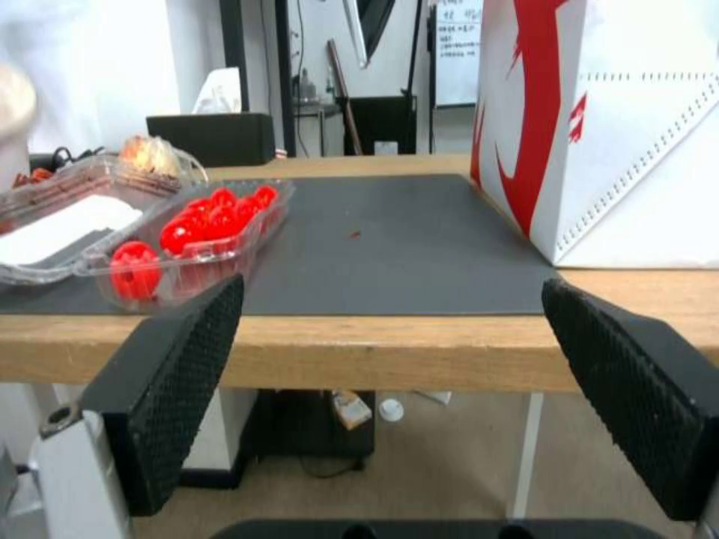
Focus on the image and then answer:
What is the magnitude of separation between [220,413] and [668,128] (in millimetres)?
1075

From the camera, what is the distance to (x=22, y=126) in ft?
1.560

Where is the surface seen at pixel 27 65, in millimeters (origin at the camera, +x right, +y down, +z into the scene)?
(-747, -344, 806)

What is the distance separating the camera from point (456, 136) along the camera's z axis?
8.828 feet

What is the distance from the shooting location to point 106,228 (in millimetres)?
296

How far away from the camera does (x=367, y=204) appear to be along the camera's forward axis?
42.3 cm

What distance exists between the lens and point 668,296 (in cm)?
21.2

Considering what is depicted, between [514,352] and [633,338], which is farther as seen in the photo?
[514,352]

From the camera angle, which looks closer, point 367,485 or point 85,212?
point 85,212

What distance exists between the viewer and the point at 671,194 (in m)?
0.233

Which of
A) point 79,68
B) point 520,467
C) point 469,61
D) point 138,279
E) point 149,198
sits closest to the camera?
point 138,279

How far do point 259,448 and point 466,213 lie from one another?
3.348 ft

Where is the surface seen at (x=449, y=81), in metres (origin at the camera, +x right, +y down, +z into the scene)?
(0.584, -0.942, 2.399)

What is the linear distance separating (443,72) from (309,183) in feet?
6.982

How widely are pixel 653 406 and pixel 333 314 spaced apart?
0.155 meters

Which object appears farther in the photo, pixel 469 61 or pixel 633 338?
pixel 469 61

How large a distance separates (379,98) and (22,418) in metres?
2.292

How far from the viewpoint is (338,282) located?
246mm

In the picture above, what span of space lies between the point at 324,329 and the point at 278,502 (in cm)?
102.6

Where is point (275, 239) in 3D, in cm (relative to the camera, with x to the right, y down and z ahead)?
(-7.8, -2.1, 32.9)

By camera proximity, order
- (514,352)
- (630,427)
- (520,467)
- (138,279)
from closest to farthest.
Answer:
(630,427) < (514,352) < (138,279) < (520,467)

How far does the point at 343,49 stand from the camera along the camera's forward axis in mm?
2538

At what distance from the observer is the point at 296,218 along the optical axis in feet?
1.260
